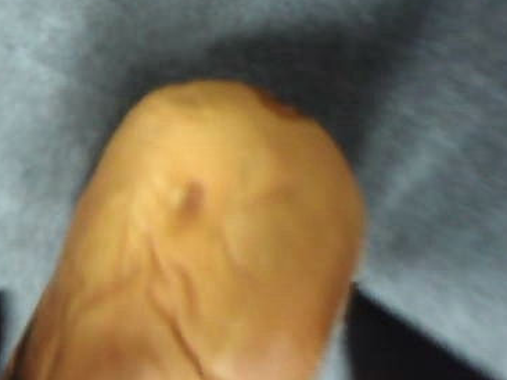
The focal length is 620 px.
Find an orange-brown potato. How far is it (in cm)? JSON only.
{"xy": [161, 373], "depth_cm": 8.6}
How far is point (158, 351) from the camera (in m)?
0.09
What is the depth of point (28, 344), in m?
0.10
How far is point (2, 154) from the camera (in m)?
0.14
